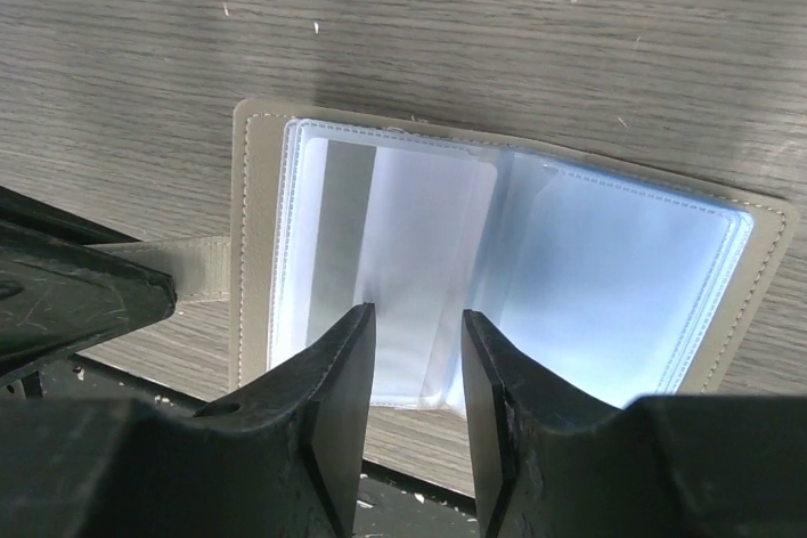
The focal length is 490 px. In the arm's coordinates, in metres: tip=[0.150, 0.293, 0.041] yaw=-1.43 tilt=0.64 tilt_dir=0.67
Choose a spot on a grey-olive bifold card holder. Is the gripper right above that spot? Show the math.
Grey-olive bifold card holder: pixel (425, 219)
Spot straight below the gripper: (419, 315)
Gap right in the image: about 0.003 m
Gap up in the image: about 0.032 m
Image right, in the arm's axes = (cos(yaw), sin(yaw)) = (cos(-1.43), sin(-1.43)) = (0.140, -0.990)
Image up, in the arm's axes = (-sin(yaw), cos(yaw)) = (0.990, 0.140)
Move = gap right * image right + gap up * image up = 0.003 * (0.140, -0.990) + 0.032 * (0.990, 0.140) = (0.032, 0.002) m
Goal = tip + move = (0.150, 0.293) + (0.032, 0.002) = (0.182, 0.295) m
Length of the move = sqrt(0.032^2 + 0.002^2) = 0.032 m
Lined up (within 0.02 m)? 0.032 >= 0.02, so no
